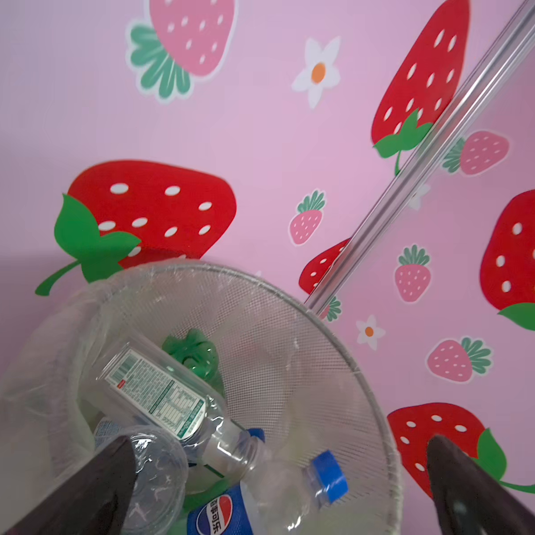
Which side of the image would the bottle near (x=137, y=385) move toward on its way to the blue label near (x=223, y=517), the left or the right?
right
To get to the bottle near (x=137, y=385), what vertical direction in the photo does the blue label near (x=223, y=517) need to move in?
up
Suppose the gripper extends 7.4 cm forward. Do the fingertips end up beyond the point level with the blue label near (x=223, y=517)? Reply YES or NO.
YES
